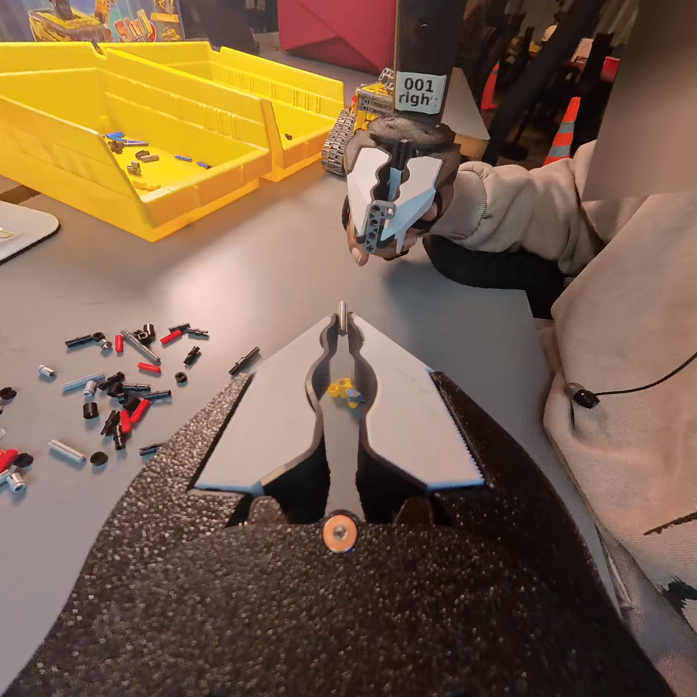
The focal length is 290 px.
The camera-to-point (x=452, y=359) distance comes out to 27.3 centimeters.
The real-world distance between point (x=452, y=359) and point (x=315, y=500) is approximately 17.1 centimeters.
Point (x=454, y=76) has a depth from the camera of 109.1 centimeters.
